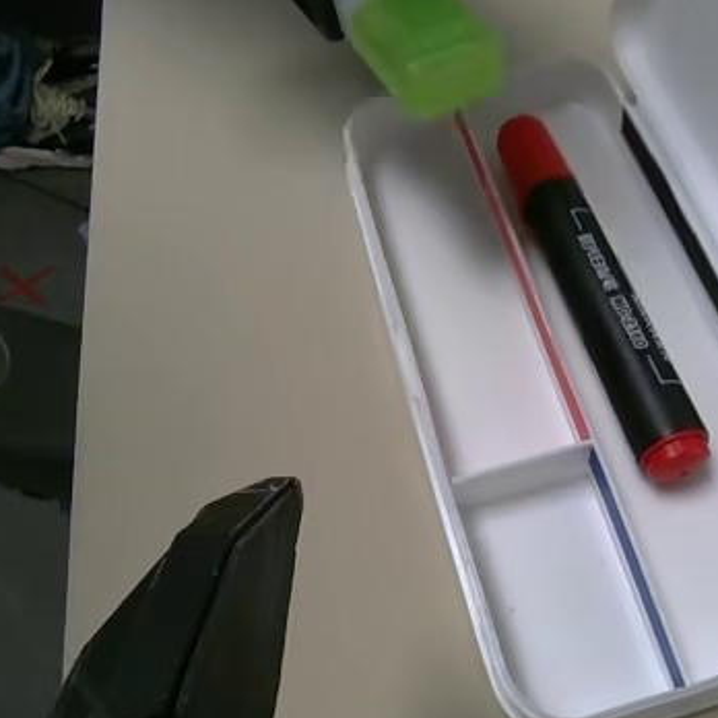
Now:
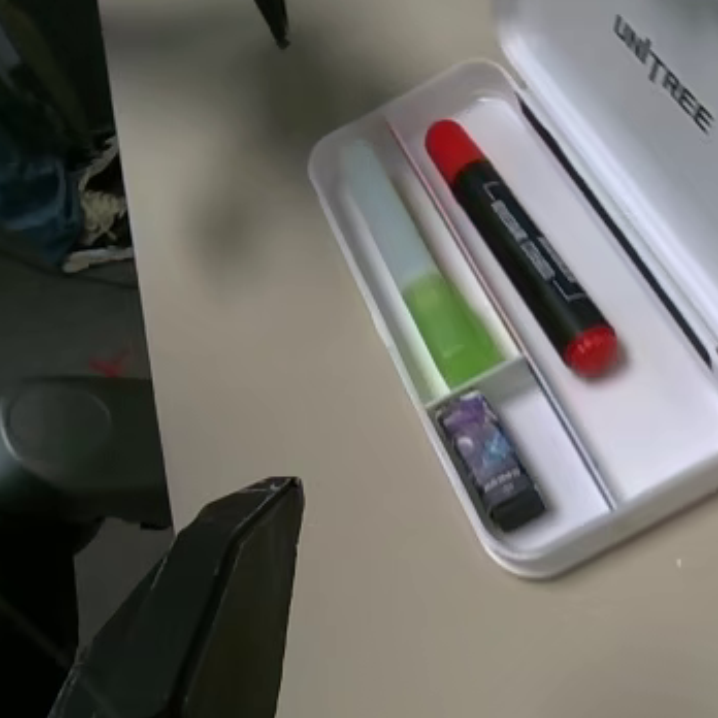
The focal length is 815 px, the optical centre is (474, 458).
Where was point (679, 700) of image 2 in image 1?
out of view
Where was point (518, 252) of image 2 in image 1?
[603, 306]
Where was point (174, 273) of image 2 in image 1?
[140, 216]
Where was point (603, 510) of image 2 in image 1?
[659, 675]
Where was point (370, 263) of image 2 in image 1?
[400, 269]
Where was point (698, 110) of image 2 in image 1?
out of view
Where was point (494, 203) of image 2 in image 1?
[581, 235]
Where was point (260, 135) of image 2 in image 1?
[287, 74]
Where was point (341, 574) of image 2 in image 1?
[290, 681]
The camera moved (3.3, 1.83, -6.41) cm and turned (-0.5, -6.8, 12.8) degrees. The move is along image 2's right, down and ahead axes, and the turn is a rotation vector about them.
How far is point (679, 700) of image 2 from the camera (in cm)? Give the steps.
In image 1: out of view, so can't triangulate
Depth by eye ~ 20.8 cm
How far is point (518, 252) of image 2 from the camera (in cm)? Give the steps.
In image 1: (603, 306)
Lens distortion: small
Corrected for the turn = (603, 306) rotated by (0.5, 6.8, -12.8) degrees = (665, 259)
Disparity in x = 665 - 518 = 147 px
Pixels from centre = 665 - 474 = 191 px
Depth = (focal length * move right - pixels from centre * move ahead) / disparity = (815 * 3.3 - 191 * (-6.41)) / 147 = (2689.5 - (-1224.31)) / 147 = 3913.81 / 147 = 26.6 cm
